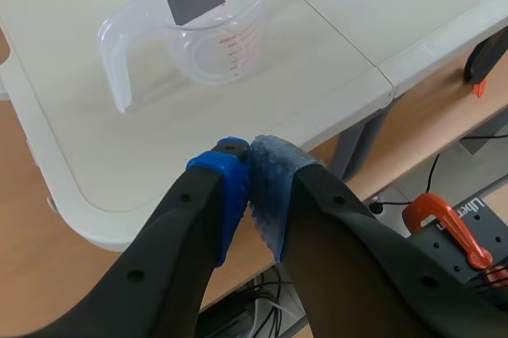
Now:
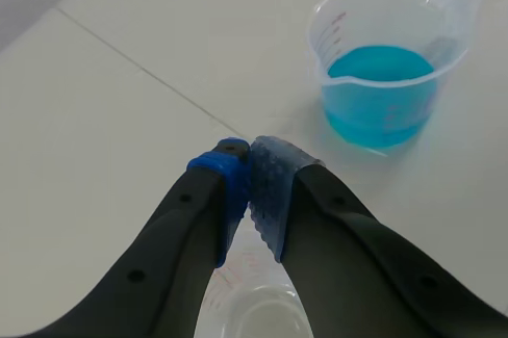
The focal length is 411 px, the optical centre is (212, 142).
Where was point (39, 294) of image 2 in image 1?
[57, 6]
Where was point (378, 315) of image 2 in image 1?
on the gripper
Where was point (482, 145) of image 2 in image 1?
out of view
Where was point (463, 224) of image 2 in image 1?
[377, 13]
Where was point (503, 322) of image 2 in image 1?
on the gripper
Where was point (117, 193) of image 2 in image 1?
out of view
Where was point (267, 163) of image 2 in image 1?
on the gripper
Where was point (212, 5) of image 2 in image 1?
out of view
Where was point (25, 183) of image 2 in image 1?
out of view
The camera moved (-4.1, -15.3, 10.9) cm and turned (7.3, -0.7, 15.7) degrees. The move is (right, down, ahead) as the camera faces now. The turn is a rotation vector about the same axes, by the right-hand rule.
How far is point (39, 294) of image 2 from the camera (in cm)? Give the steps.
In image 1: (57, 6)
Lens distortion: small
With the camera's turn undone = (57, 6) rotated by (-7.3, 0.7, -15.7) degrees = (44, 106)
Shift in y = 106 - 294 = -188 px
Pixels from centre = 106 - 142 = -36 px
Depth = (focal length · move down - pixels from centre · move ahead) / shift = (411 · (-15.3) - (-36) · 10.9) / (-188) = (-6288.3 - (-392.4)) / (-188) = -5895.9 / (-188) = 31.4 cm
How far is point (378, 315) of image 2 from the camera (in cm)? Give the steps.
In image 1: it moves with the camera, so can't triangulate
Depth by eye ≈ 6.0 cm
